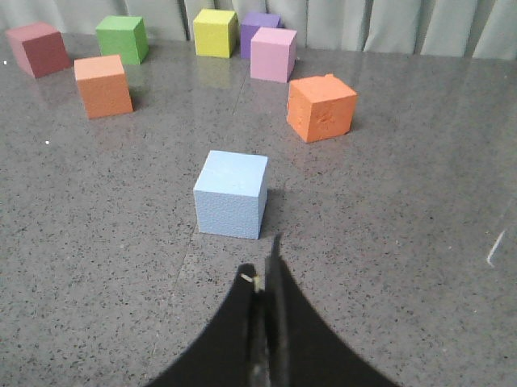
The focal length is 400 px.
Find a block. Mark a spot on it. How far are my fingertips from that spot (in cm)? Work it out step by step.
Where the fingertips would meet: pixel (266, 293), depth ~ 11.7 cm
Block: pixel (230, 189), depth ~ 35.5 cm
Forward = object depth - fingertip depth = 35.5 - 11.7 = 23.8 cm
Right of the fingertips ~ -2.6 cm
Down from the fingertips ~ -2.8 cm
Straight-line distance = sqrt(forward**2 + right**2 + down**2) = sqrt(23.8**2 + (-2.6)**2 + (-2.8)**2) = 24.1 cm
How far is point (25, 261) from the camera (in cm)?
36.5
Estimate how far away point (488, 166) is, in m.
0.474
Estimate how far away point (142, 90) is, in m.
0.603
